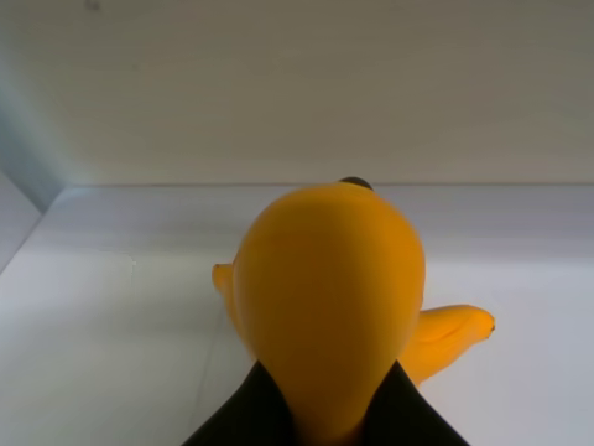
(1) the depth at the spot at column 218, row 291? A rough figure will do.
Solution: approx. 224 millimeters
(2) When you look at this photo, can you tell me which of the two, the spot at column 214, row 368 or the spot at column 66, row 271, is positioned farther away from the camera that took it?
Solution: the spot at column 66, row 271
(3) Along the viewing direction, how far away is the spot at column 572, row 73? A rough figure will do.
Solution: approx. 191 millimeters
(4) Depth reading at the spot at column 29, row 403? A rough figure will do.
Solution: approx. 200 millimeters
(5) In this image, is the spot at column 446, row 123 over 100 millimeters away from the camera? Return a boolean.
Solution: true
(6) distance from camera to the spot at column 220, row 322? A rough figure will do.
Solution: approx. 214 millimeters
(7) What is the distance between the spot at column 220, row 322 and the spot at column 29, row 403, measured point to point? A rough figure will do.
Solution: approx. 102 millimeters
